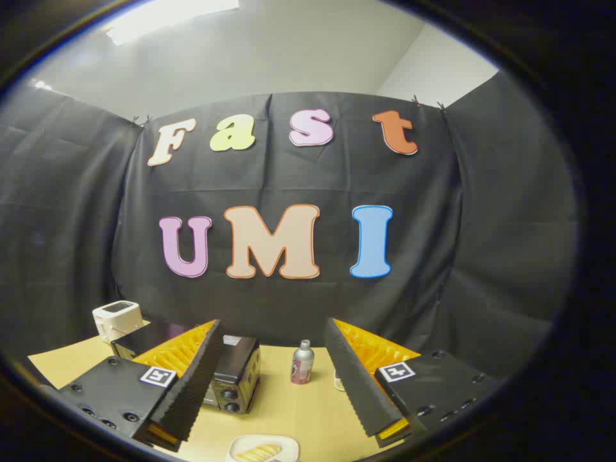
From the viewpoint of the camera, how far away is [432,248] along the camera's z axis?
76.7 cm

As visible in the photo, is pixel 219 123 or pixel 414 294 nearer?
pixel 414 294

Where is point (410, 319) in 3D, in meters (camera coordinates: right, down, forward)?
(0.463, 0.423, 0.758)

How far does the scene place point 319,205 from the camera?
78.6 cm

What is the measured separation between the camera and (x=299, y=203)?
2.588 feet

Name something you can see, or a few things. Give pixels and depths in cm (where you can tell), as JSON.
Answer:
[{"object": "white plate", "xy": [240, 447]}, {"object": "black toaster oven", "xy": [236, 375], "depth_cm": 30.6}, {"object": "tan table", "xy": [303, 410]}, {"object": "white toaster", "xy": [117, 319], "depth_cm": 45.9}]

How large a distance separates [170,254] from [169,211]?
0.230 meters

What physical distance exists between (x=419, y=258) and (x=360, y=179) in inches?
16.67

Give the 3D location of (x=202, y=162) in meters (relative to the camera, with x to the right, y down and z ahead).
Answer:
(-0.464, -0.364, 0.820)

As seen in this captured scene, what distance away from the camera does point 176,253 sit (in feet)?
2.610

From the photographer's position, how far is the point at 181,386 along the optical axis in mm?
50

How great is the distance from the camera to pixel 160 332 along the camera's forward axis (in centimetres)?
42.0

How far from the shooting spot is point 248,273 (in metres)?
0.777

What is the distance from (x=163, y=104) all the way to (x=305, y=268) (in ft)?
4.688

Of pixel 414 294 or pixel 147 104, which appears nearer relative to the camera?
pixel 414 294

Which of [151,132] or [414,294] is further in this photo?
[151,132]

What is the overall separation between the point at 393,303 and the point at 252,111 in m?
1.158

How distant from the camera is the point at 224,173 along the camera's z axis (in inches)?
31.85
